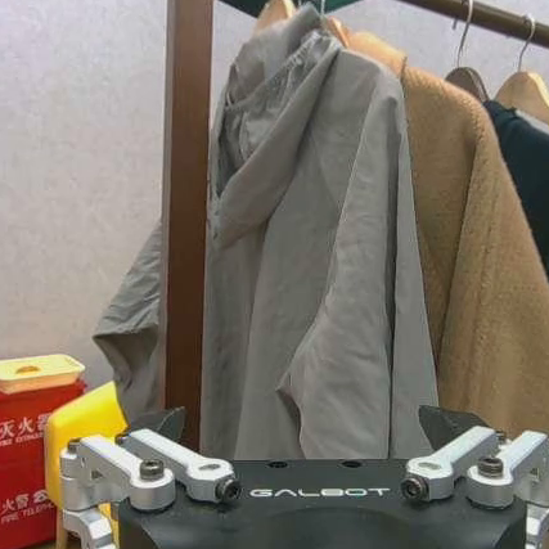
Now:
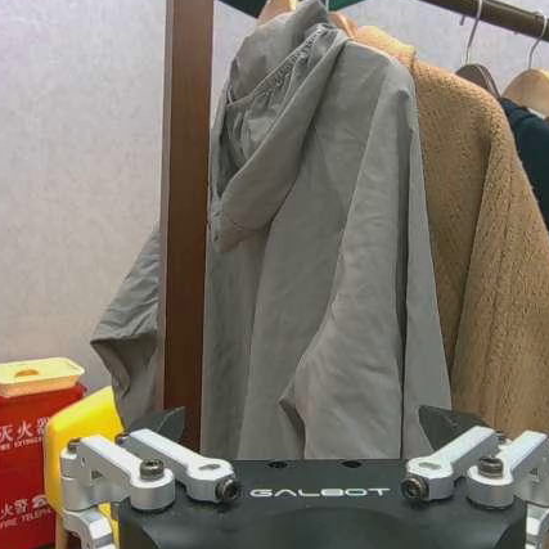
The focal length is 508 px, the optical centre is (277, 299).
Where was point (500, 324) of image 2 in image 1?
[484, 317]
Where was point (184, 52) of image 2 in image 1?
[184, 57]
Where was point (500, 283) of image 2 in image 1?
[484, 278]
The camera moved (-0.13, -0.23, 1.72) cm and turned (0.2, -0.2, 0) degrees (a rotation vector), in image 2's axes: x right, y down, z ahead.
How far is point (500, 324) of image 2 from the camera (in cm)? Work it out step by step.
Match in image 1: (484, 317)
Lens distortion: small
With the camera's turn undone = (484, 317) rotated by (-0.2, 0.2, 0) degrees = (486, 319)
Shift in x = 486 - 500 = -14 px
Pixels from centre = 486 - 277 = 209 px
Depth = (focal length * move right - pixels from centre * move ahead) / shift = (508 * (-0.13) - 209 * 1.72) / (-14) = (-66.04 - 359.48) / (-14) = -425.52 / (-14) = 30.4 cm
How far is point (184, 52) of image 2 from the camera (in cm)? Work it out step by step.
Match in image 1: (184, 57)
Lens distortion: small
With the camera's turn undone = (184, 57) rotated by (-0.2, 0.2, 0) degrees = (186, 59)
Shift in y = 59 - 52 = 7 px, too small to triangulate
Depth by eye ≈ 39.0 cm
